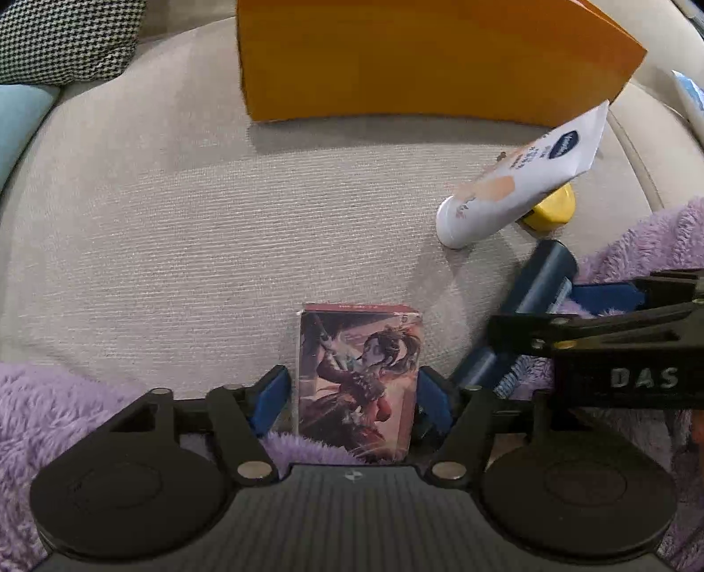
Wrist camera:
checking depth order, pixel (460, 452) or pixel (88, 305) nearer the camera?
Answer:
Pixel (460, 452).
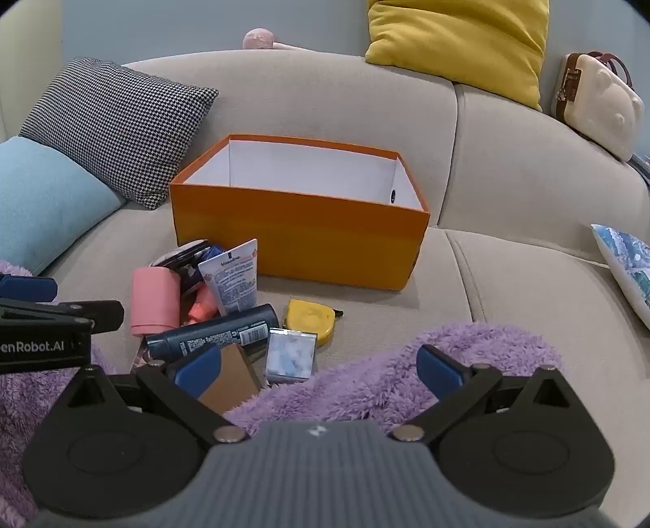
checking depth order, pixel (297, 396) or pixel (124, 366) nearer the camera?
Answer:
Pixel (297, 396).
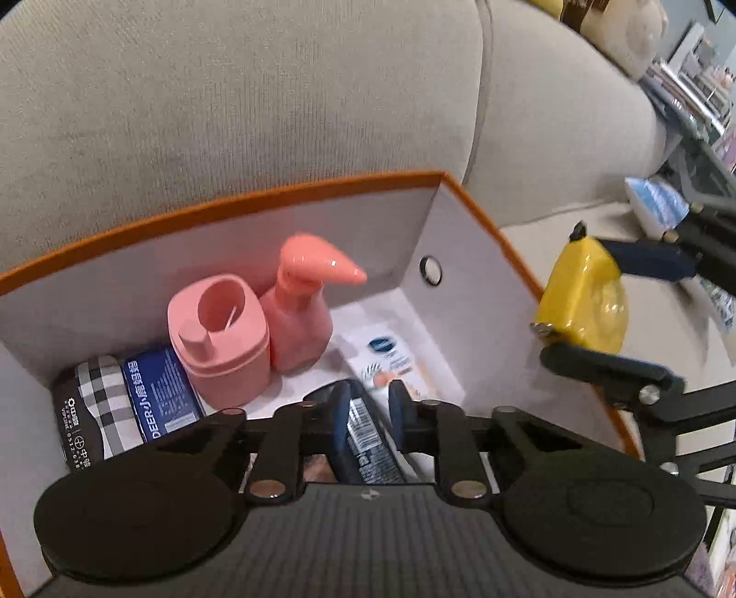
checking depth order, pixel (608, 417) or pixel (484, 359) nearer the camera?
Answer:
Pixel (608, 417).
